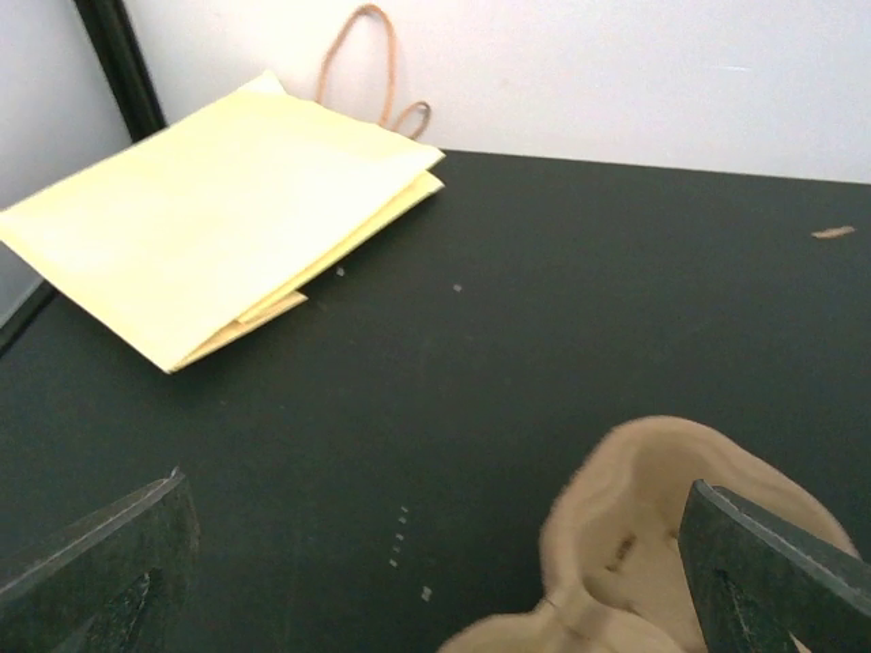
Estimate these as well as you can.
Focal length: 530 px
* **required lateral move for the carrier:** right
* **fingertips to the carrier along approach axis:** 11.1 centimeters
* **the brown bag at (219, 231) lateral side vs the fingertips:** left
